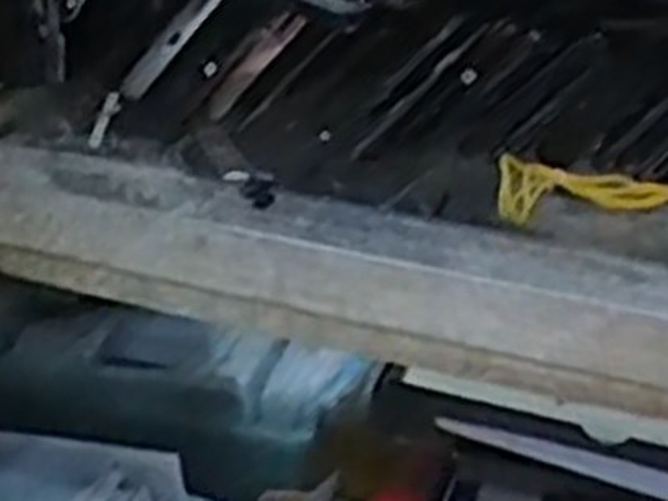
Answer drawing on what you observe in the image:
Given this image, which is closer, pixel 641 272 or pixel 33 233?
pixel 641 272

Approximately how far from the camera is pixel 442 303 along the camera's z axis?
39.0 centimetres

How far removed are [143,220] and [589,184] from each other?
0.471 ft

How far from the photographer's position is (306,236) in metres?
0.401

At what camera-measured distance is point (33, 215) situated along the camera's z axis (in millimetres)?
432

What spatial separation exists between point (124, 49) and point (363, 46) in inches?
3.77

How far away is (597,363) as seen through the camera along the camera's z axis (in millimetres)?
379

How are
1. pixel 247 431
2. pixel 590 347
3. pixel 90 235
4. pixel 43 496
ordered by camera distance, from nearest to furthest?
1. pixel 590 347
2. pixel 90 235
3. pixel 43 496
4. pixel 247 431

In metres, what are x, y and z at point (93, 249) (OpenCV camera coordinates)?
(-0.079, -0.001, 0.431)

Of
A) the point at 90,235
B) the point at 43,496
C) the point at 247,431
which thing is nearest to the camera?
the point at 90,235

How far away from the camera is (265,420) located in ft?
2.707

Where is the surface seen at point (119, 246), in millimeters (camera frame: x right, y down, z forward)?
(-69, -2, 425)

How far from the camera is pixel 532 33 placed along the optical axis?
0.402m

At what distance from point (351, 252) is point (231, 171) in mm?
64

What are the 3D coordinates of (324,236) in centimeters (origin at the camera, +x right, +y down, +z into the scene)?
(-0.3, -0.4, 40.1)

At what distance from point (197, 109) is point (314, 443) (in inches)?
14.20

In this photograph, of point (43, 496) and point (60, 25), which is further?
point (43, 496)

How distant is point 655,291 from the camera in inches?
14.64

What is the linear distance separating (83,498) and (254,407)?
4.99 inches

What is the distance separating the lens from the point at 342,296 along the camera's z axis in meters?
0.402

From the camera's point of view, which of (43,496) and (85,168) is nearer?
(85,168)

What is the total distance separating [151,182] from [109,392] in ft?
1.482

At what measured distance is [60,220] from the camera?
1.406 feet
